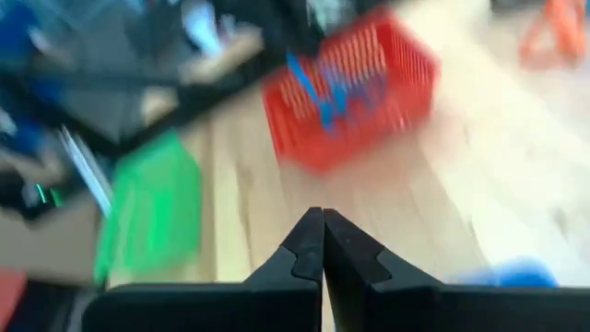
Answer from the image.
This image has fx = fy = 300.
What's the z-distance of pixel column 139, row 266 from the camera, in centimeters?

33 cm

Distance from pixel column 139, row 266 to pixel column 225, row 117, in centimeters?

23 cm

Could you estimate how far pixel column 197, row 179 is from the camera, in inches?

15 in

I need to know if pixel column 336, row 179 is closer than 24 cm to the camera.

No

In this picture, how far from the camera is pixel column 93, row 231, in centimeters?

212 cm

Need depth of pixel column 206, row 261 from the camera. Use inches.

13 in

